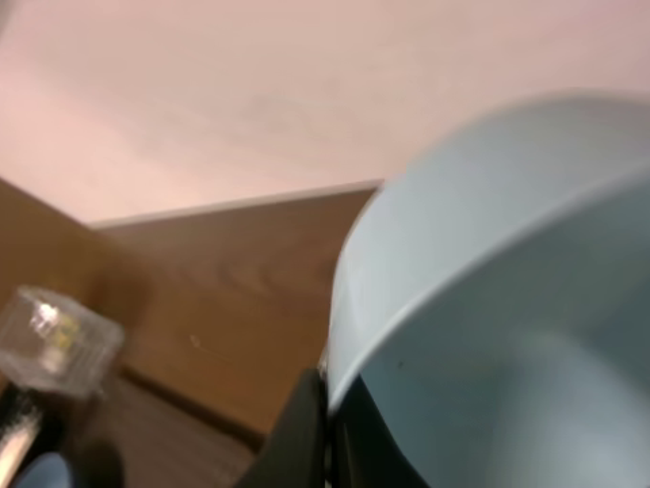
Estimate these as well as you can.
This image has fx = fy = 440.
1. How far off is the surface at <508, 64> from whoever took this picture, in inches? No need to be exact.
12 in
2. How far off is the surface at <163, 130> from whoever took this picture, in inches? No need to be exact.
21 in
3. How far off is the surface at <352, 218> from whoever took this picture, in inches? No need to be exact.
19 in
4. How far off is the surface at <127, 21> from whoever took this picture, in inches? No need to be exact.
15 in
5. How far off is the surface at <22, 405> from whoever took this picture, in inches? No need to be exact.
30 in
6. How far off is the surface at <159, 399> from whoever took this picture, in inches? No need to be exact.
21 in
